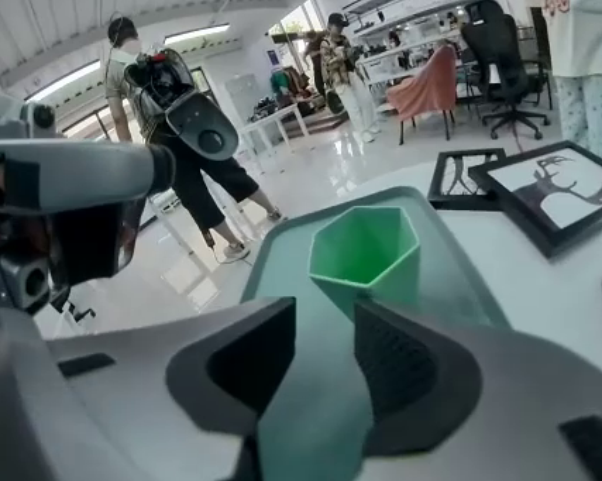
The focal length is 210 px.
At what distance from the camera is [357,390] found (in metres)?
0.141

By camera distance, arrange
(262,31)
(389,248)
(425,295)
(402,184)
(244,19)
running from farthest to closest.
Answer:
1. (262,31)
2. (244,19)
3. (402,184)
4. (425,295)
5. (389,248)

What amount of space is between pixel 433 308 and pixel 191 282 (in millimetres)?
1944

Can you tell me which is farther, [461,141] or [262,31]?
[262,31]

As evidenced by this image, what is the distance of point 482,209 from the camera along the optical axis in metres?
0.200

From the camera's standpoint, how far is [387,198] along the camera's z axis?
0.971 ft

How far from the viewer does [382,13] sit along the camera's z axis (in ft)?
6.157

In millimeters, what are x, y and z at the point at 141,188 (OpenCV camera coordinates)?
(-71, -20, 81)

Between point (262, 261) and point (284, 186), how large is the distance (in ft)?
6.821

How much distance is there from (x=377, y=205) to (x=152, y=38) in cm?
412.7

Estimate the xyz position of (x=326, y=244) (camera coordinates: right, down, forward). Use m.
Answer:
(0.017, 0.003, 0.144)

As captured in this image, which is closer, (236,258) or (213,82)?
(236,258)

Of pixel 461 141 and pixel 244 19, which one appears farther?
pixel 244 19

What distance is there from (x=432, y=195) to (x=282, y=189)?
2.095m

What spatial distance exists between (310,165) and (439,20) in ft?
8.779

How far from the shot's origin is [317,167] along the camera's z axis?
7.652ft

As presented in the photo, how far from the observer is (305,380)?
0.533 feet

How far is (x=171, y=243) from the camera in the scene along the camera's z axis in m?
2.562

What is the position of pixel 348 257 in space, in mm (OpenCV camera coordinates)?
(34, 13, 152)

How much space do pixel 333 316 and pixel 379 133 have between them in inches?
109.77

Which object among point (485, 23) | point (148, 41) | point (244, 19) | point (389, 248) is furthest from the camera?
point (244, 19)

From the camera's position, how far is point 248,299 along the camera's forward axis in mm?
257

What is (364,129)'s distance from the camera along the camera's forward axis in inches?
96.28
